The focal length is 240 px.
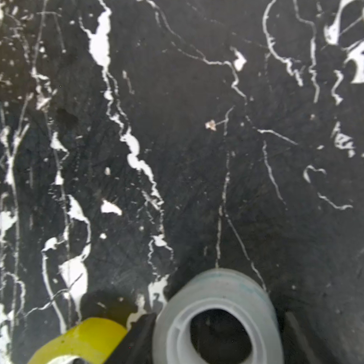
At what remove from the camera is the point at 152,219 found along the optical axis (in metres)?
0.12

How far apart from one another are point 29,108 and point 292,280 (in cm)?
15.3

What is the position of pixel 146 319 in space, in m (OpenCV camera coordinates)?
(-0.012, 0.046, 0.088)

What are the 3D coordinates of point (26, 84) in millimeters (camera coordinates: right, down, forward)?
(-81, -48, 145)

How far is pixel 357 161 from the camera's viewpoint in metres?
0.09

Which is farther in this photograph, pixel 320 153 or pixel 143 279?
pixel 143 279

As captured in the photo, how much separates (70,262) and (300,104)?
0.13 metres

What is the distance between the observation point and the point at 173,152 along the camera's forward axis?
115mm

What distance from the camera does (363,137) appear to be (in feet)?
0.29

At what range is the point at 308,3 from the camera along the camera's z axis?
10.1cm

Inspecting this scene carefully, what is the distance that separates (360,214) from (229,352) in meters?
0.08

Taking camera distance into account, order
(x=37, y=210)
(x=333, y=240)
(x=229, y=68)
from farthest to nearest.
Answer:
(x=37, y=210), (x=229, y=68), (x=333, y=240)

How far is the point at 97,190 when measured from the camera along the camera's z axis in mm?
126

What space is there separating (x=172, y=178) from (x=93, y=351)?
0.07 meters

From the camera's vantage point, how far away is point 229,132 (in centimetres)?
10.7

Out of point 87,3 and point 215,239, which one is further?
point 87,3

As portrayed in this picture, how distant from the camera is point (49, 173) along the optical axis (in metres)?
0.14
